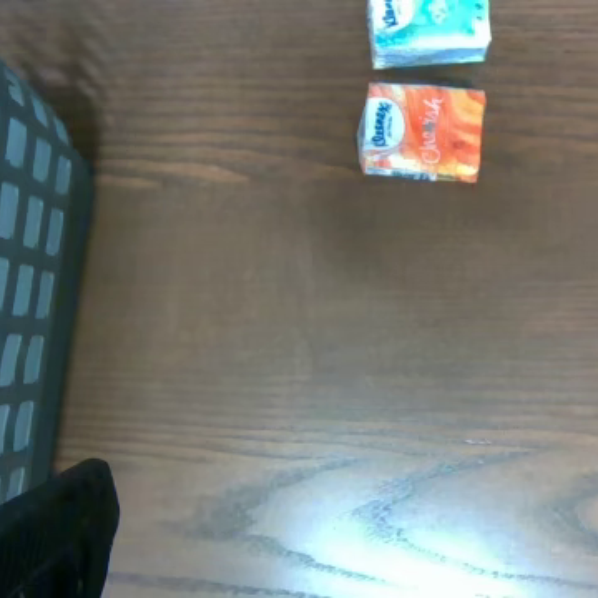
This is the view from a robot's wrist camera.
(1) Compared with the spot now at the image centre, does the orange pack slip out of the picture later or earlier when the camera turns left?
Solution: earlier
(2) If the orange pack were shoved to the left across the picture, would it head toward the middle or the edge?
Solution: the middle
